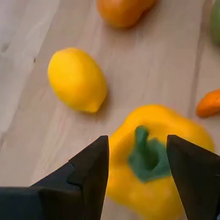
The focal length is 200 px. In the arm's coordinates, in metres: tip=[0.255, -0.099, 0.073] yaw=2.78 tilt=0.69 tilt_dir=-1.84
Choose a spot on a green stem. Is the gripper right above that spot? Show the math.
Green stem: at (156, 155)
Going straight down, the gripper lands at: (136, 149)
Error right in the image ≈ 0.013 m
Error up in the image ≈ -0.003 m
Image right, in the arm's axes = (cos(yaw), sin(yaw)) = (cos(2.78), sin(2.78)) = (-0.935, 0.354)
Image up, in the arm's axes = (-sin(yaw), cos(yaw)) = (-0.354, -0.935)
Move = error right × image right + error up × image up = 0.013 × (-0.935, 0.354) + (-0.003) × (-0.354, -0.935) = (-0.011, 0.007) m
New position = tip + move = (0.255, -0.099) + (-0.011, 0.007) = (0.244, -0.092) m
Distance to move = √((-0.011)² + 0.007²) = 0.013 m
Lined up (within 0.02 m)? 0.013 < 0.02, so yes
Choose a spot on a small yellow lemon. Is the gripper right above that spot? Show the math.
Small yellow lemon: at (77, 80)
Going straight down, the gripper lands at: (136, 149)
Error right in the image ≈ -0.049 m
Error up in the image ≈ 0.065 m
Image right, in the arm's axes = (cos(yaw), sin(yaw)) = (cos(2.78), sin(2.78)) = (-0.935, 0.354)
Image up, in the arm's axes = (-sin(yaw), cos(yaw)) = (-0.354, -0.935)
Move = error right × image right + error up × image up = -0.049 × (-0.935, 0.354) + 0.065 × (-0.354, -0.935) = (0.023, -0.078) m
New position = tip + move = (0.255, -0.099) + (0.023, -0.078) = (0.278, -0.177) m
Distance to move = √(0.023² + (-0.078)²) = 0.081 m
Lined up (within 0.02 m)? 0.081 ≥ 0.02, so no
